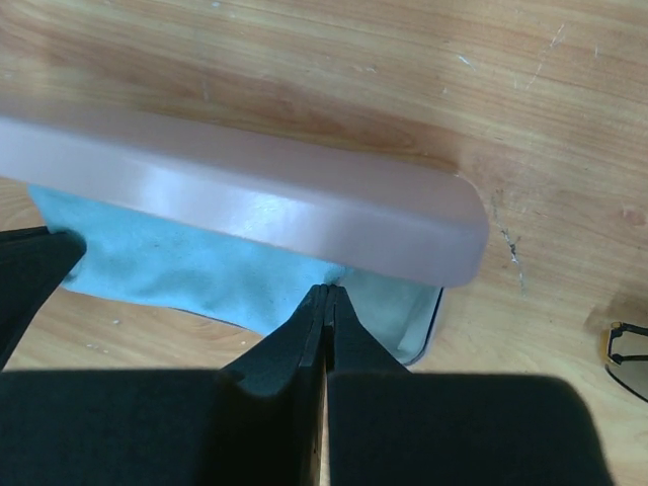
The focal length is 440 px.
Q1. depth from camera for point (21, 402)
(in cm)
A1. The camera's distance to point (21, 402) comes out to 3 cm.

Q2. Between point (21, 402) and point (363, 288), what's the distance in cm?
A2. The distance separating point (21, 402) and point (363, 288) is roughly 15 cm.

Q3. Let me know the depth of point (363, 288). (in cm)
A3. Point (363, 288) has a depth from the camera of 18 cm.

Q4. Depth-wise, point (265, 460) or point (15, 56): which comes first?
A4. When point (265, 460) and point (15, 56) are compared by distance to the camera, the closer is point (265, 460).

Q5. Quick one: depth of point (558, 340) in cm?
A5. In camera coordinates, point (558, 340) has a depth of 17 cm.

Q6. Tell me the distance from the viewpoint to point (236, 291). (in cm)
A6. The photo places point (236, 291) at a depth of 17 cm.

Q7. What is the Euclidean distance between point (265, 460) and point (15, 56) in cm?
A7. The estimated distance from point (15, 56) to point (265, 460) is 22 cm.

Q8. Report the depth value at point (63, 27). (in cm)
A8. Judging by eye, point (63, 27) is 18 cm from the camera.

